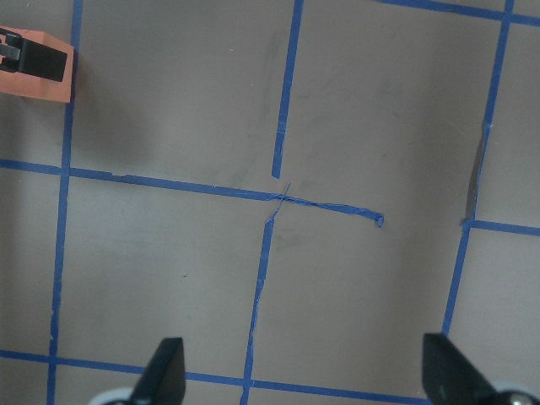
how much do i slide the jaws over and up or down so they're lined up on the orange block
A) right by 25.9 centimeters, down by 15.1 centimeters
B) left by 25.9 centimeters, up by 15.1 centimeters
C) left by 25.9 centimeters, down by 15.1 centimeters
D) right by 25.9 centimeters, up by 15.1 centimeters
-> B
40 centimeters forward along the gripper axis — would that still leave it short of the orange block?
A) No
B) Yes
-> A
